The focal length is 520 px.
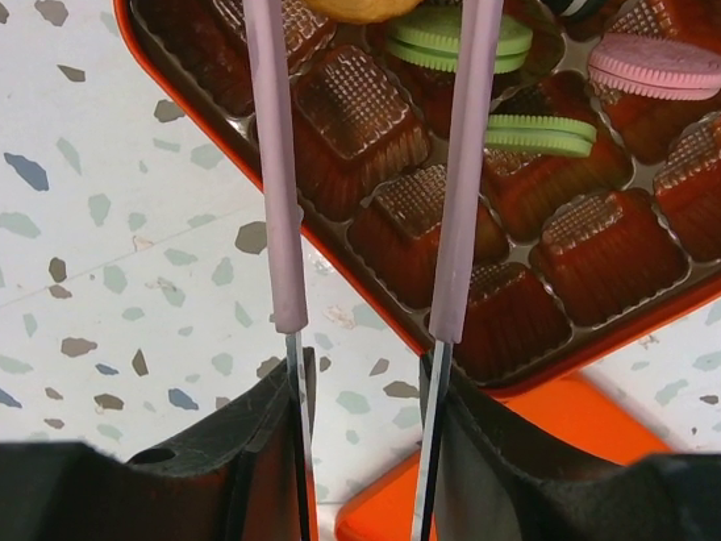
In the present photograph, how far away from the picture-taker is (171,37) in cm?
14.8

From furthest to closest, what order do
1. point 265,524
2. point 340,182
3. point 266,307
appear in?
point 266,307
point 340,182
point 265,524

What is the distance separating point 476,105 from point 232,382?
217 millimetres

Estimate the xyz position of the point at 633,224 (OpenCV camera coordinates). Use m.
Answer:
(0.106, -0.018, 0.199)

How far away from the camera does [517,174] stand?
200 mm

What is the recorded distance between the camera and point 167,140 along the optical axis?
0.21m

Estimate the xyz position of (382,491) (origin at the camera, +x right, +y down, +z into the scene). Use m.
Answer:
(0.013, 0.131, 0.300)

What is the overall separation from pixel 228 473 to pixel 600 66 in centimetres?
15.0

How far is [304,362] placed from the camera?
0.12 metres

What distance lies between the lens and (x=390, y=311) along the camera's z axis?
0.18 m

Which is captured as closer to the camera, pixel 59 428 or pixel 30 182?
pixel 30 182

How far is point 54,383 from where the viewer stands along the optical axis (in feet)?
0.93

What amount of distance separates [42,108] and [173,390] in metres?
0.15

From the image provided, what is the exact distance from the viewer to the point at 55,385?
0.926 ft

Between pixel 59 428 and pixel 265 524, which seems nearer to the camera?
pixel 265 524

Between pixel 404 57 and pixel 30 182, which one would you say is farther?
pixel 30 182

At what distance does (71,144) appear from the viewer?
0.698 ft

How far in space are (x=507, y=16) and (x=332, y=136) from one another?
0.08 metres

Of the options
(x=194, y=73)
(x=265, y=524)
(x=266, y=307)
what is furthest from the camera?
(x=266, y=307)

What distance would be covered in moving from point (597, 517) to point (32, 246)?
26.3 cm

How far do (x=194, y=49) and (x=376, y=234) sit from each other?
0.282ft

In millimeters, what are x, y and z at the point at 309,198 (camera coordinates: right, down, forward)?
(-16, -23, 166)

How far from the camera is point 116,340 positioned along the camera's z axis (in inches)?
10.36
